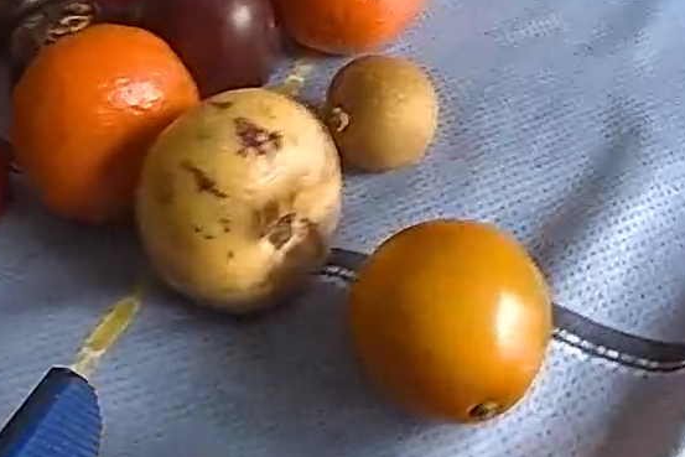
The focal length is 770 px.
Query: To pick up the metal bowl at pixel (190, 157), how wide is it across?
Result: Not in view
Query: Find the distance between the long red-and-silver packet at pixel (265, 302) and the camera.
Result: Not in this picture
